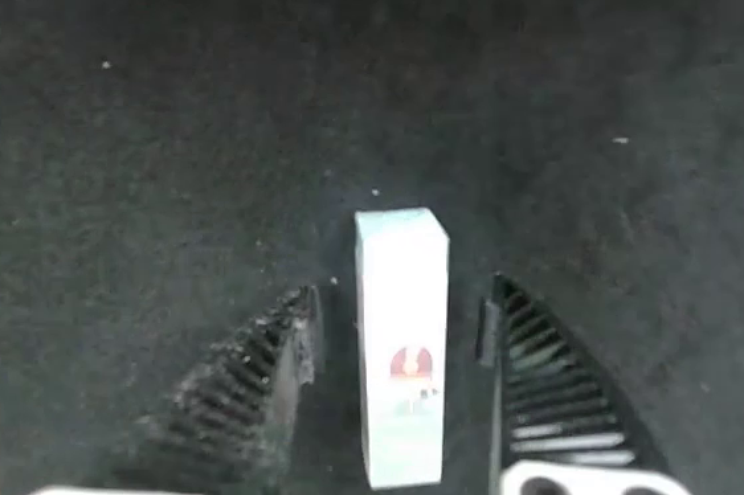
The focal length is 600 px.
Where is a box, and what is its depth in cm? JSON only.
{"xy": [401, 245], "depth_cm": 12.4}
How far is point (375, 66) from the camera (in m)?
0.123
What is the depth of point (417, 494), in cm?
17.0
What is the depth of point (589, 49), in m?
0.128
